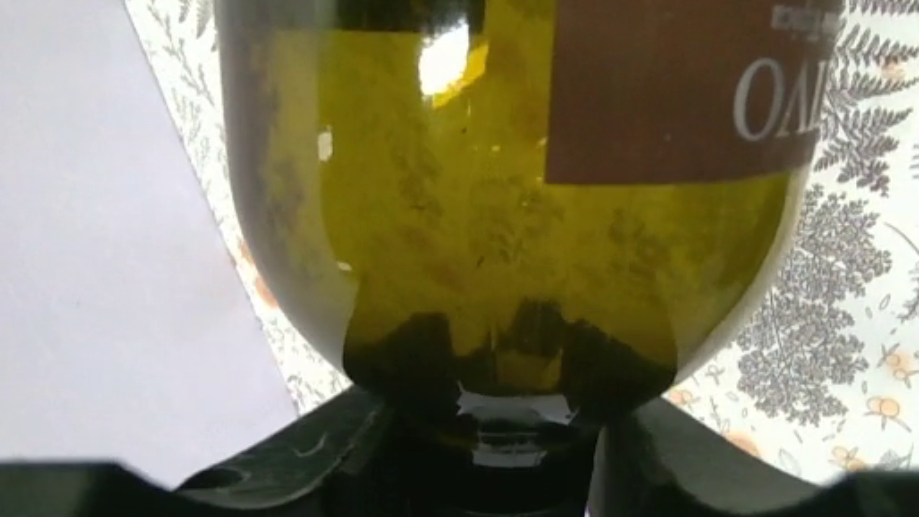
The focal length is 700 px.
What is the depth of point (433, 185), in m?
0.07
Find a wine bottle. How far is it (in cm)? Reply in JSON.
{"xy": [526, 54], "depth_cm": 7.1}
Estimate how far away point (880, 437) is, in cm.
37.0
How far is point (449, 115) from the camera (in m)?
0.07
